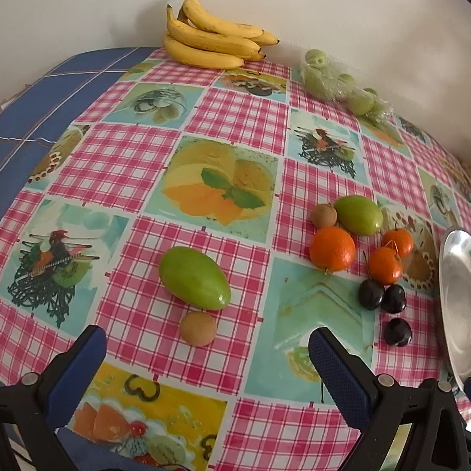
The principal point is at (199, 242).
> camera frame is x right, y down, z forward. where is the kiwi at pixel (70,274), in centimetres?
(-11.7, 1.6, 18.8)
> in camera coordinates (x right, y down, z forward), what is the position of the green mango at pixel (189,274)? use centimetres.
(-1.1, 1.2, 16.2)
